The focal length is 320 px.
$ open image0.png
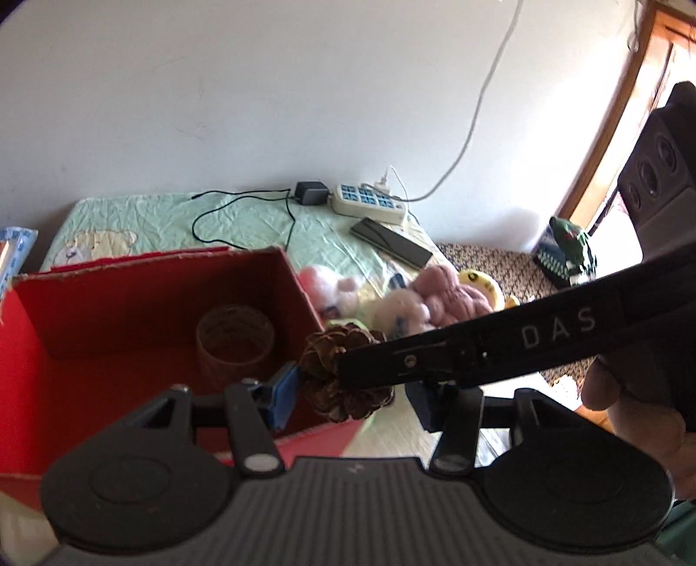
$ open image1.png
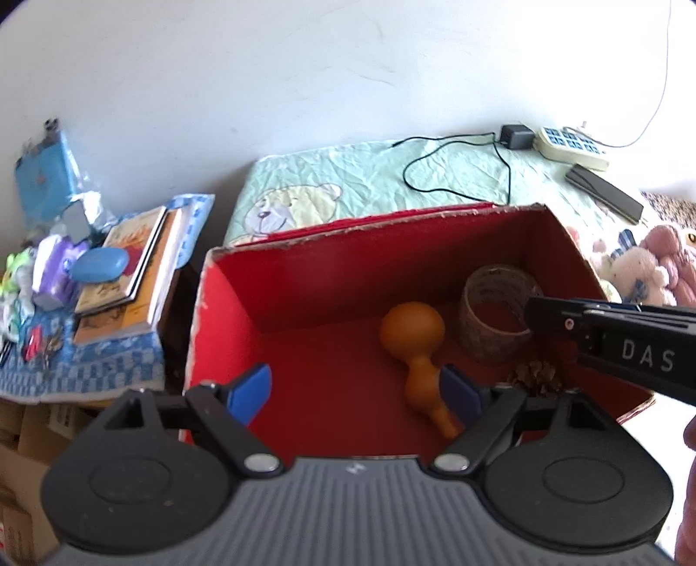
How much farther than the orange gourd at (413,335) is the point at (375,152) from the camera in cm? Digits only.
30.7
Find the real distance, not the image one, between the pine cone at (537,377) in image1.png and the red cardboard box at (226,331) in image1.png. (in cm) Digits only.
26.5
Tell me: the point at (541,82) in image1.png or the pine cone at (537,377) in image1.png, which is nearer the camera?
pine cone at (537,377) in image1.png
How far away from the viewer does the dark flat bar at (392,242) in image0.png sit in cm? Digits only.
59.6
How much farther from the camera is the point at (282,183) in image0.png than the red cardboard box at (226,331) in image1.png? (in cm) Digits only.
46.0
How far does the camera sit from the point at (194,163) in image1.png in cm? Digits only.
58.7
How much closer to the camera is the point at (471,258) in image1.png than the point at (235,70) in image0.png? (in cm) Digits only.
24.7
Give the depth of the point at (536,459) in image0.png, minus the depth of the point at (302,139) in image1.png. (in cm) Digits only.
-53.6
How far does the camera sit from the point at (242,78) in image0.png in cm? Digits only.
54.0
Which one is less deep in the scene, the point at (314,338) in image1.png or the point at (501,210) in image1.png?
point at (501,210) in image1.png
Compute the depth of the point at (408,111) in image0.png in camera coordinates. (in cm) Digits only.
61.8
